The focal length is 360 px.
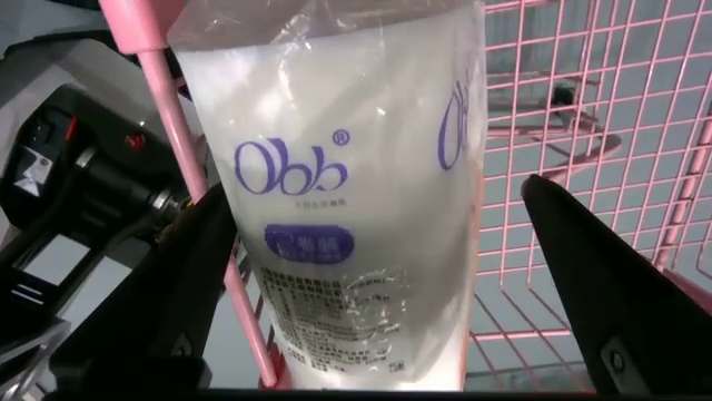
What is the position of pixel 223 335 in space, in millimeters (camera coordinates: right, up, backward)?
(-414, -414, -1131)

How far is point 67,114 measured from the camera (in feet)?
2.066

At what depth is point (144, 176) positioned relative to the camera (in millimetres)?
695

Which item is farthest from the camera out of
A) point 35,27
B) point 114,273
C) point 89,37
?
point 114,273

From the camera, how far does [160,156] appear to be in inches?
25.59

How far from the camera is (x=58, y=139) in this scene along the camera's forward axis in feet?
2.157

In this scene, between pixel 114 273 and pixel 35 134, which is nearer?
pixel 35 134

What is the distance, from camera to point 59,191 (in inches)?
27.45

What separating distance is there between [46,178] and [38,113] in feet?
0.455

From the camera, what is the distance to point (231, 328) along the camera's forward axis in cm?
109.9

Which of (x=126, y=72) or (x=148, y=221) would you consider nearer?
(x=126, y=72)

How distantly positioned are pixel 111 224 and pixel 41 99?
0.255m

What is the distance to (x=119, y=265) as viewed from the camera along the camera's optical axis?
3.100 feet

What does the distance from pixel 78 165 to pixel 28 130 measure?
0.312 ft

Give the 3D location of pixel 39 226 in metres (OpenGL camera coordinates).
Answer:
(-0.600, -0.045, -0.685)

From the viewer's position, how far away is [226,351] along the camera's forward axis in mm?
1174

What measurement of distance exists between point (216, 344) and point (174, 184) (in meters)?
0.666
